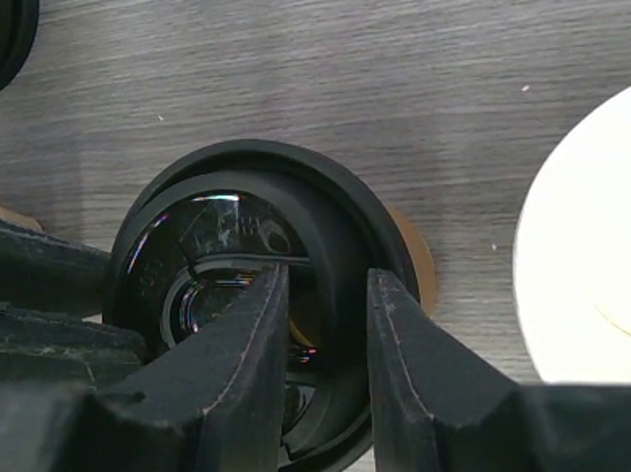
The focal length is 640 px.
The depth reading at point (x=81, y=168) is 29.8 centimetres.
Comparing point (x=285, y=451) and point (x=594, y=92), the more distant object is point (x=594, y=92).
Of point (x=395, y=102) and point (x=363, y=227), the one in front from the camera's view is point (x=363, y=227).
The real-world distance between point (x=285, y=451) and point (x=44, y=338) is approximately 5.9 centimetres.
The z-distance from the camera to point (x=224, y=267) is 15.1 centimetres.
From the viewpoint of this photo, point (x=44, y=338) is 13.6 centimetres away.
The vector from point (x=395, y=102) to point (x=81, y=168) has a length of 15.3 centimetres.
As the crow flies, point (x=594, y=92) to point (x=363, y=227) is 11.4 centimetres.
